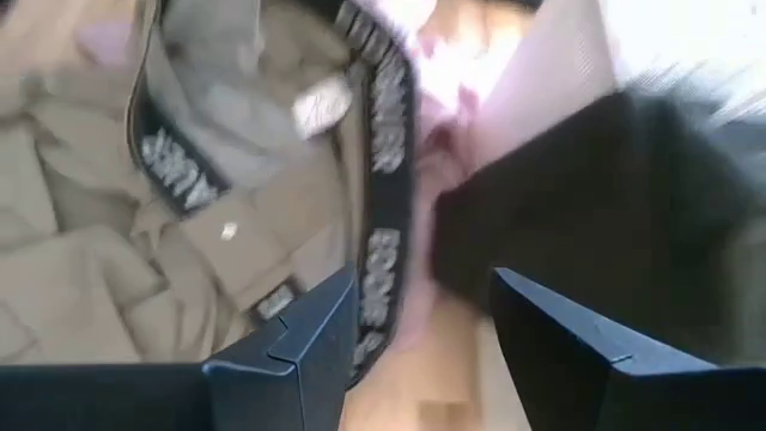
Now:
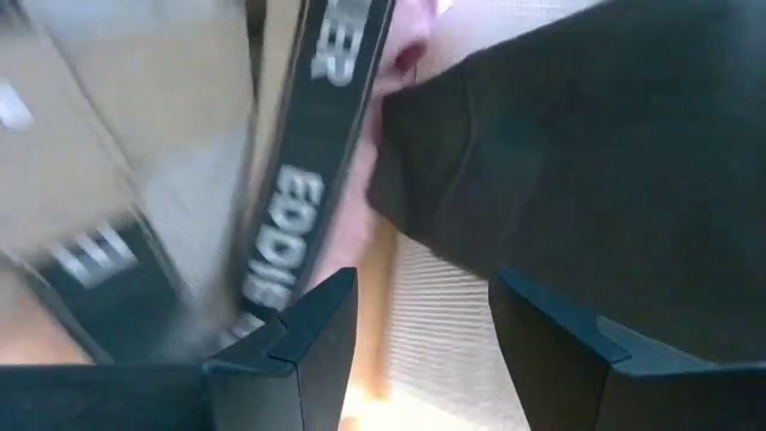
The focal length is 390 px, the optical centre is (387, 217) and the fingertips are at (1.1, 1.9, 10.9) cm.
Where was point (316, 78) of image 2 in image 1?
[379, 170]
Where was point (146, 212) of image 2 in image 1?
[299, 278]
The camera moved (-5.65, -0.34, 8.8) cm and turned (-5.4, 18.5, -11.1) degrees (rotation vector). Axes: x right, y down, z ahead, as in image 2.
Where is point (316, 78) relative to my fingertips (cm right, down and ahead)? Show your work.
Same point in image 1: (379, 170)
Lens distortion: small
Corrected for the turn = (379, 170) rotated by (5.4, -18.5, 11.1) degrees = (261, 115)
Shift in x = 261 - 316 = -55 px
Pixels from centre = 261 - 387 = -126 px
Depth = (focal length · move right - pixels from centre · move ahead) / shift = (390 · (-5.65) - (-126) · 8.8) / (-55) = (-2203.5 - (-1108.8)) / (-55) = -1094.7 / (-55) = 19.9 cm
Right of the camera = (x - centre x) · depth / focal length = (316 - 387) · 19.9 / 390 = -3.6 cm
Down from the camera = (y - centre y) · depth / focal length = (78 - 217) · 19.9 / 390 = -7.1 cm
From the fingertips = (right, down, depth) - fingertips = (-3.6, -7.1, 19.9) - (1.1, 1.9, 10.9) = (-4.7, -9.0, 9.0) cm
Between the fingers? no
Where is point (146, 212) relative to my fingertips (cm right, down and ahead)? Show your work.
Same point in image 1: (299, 278)
Lens distortion: small
Corrected for the turn = (299, 278) rotated by (5.4, -18.5, 11.1) degrees = (144, 213)
Shift in x = 144 - 146 = -2 px, too small to triangulate
Depth ≈ 17.2 cm
Right of the camera = (x - centre x) · depth / focal length = (146 - 387) · 17.2 / 390 = -10.6 cm
Down from the camera = (y - centre y) · depth / focal length = (212 - 217) · 17.2 / 390 = -0.2 cm
From the fingertips = (right, down, depth) - fingertips = (-10.6, -0.2, 17.2) - (1.1, 1.9, 10.9) = (-11.7, -2.1, 6.3) cm
Between the fingers? no
